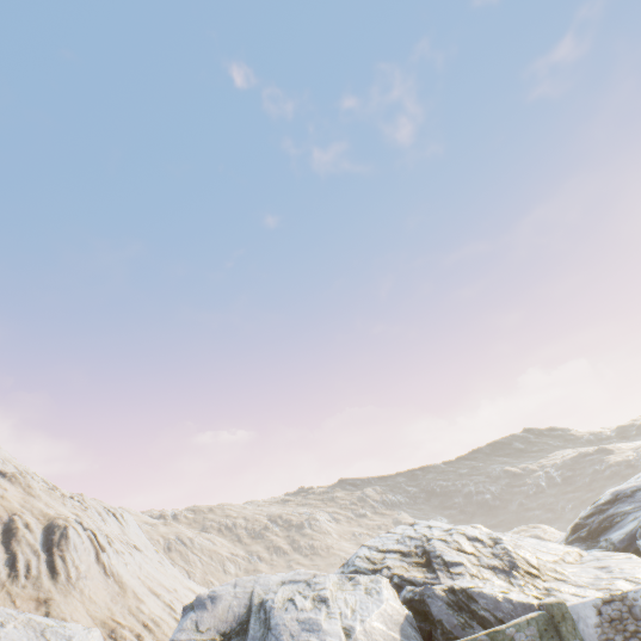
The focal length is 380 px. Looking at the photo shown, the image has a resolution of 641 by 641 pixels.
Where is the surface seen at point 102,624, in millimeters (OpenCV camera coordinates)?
(-15527, 21318, 27099)

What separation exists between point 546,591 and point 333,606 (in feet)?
34.7

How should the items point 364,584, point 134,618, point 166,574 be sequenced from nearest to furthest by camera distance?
1. point 364,584
2. point 134,618
3. point 166,574

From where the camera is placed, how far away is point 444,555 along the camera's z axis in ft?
69.9

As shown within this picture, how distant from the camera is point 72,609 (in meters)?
27.3

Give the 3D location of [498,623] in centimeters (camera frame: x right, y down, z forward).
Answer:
(633, 1092, 1483)

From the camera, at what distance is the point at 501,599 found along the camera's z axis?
15466 millimetres

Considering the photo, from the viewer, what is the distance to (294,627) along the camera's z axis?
14223mm

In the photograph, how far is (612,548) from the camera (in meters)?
26.2

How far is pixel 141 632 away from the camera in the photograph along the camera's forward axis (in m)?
27.5

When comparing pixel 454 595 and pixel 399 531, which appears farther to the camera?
pixel 399 531

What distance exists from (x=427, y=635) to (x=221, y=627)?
809cm

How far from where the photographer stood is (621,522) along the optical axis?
29124mm

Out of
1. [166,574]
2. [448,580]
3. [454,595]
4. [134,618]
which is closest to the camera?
[454,595]

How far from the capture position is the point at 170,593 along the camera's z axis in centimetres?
3634

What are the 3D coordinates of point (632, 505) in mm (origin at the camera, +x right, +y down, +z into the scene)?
(22039, 13087, 29395)

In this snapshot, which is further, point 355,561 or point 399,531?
point 399,531

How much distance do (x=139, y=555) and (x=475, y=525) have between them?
115 feet

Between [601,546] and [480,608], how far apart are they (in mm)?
19608

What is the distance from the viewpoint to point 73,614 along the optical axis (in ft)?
88.2

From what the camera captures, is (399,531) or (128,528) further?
(128,528)

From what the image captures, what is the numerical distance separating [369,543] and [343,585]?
8.05 meters

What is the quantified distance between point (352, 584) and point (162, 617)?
2235cm
